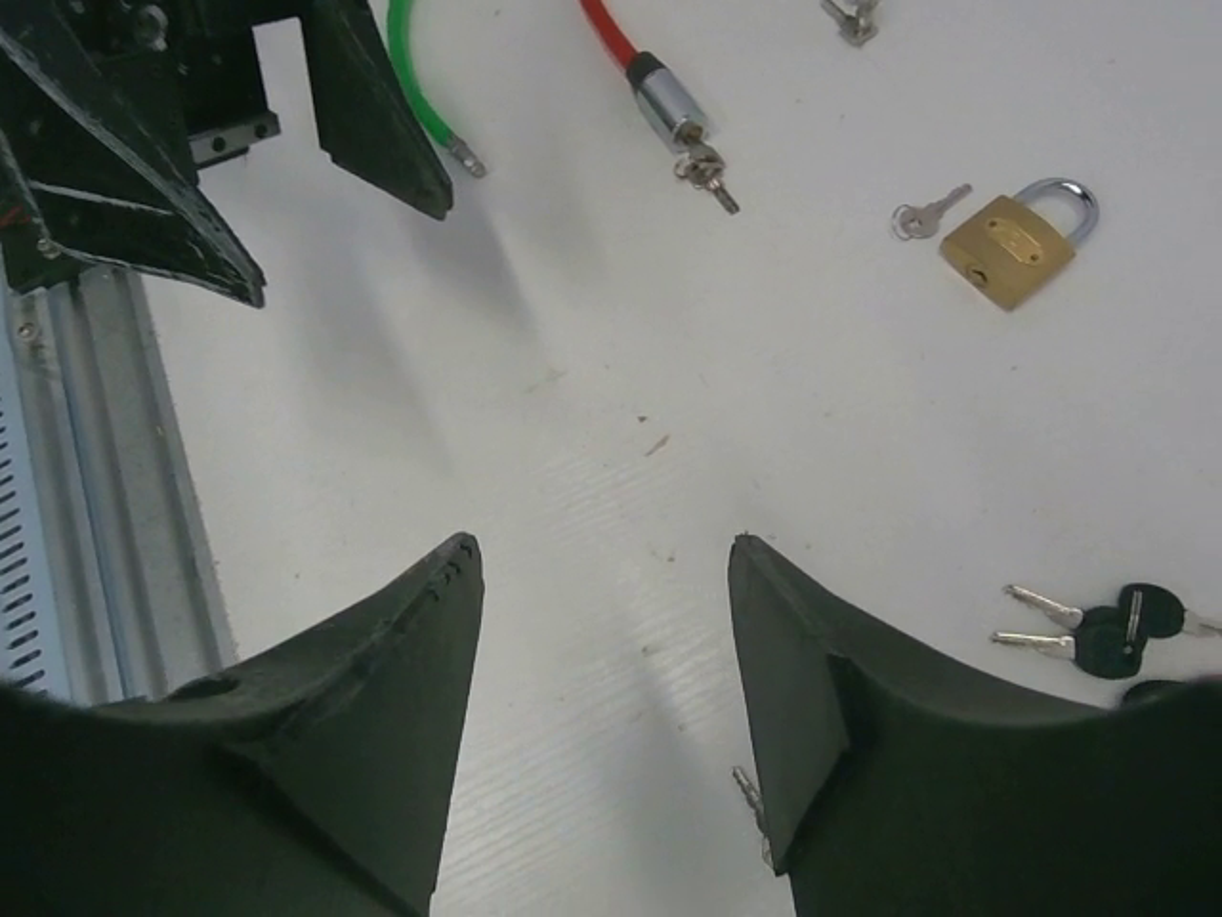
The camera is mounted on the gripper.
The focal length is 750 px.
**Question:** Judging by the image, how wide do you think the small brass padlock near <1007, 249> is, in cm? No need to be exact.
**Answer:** about 5 centimeters

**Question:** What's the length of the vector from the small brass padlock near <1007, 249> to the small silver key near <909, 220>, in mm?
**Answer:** about 52 millimeters

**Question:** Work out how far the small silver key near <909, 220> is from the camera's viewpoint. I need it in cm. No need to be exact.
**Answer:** about 38 centimeters

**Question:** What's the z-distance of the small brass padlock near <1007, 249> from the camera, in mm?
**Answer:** about 354 millimeters

